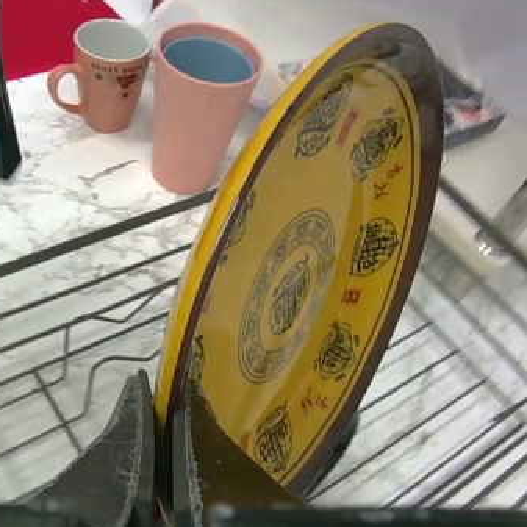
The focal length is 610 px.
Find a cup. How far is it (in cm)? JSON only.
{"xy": [110, 47], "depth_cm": 55.4}
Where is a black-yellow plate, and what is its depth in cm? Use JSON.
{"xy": [294, 285], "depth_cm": 18.6}
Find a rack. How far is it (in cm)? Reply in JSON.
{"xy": [499, 379], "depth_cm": 50.5}
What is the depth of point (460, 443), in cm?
46.3
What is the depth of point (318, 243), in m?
0.189
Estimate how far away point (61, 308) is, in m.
0.473
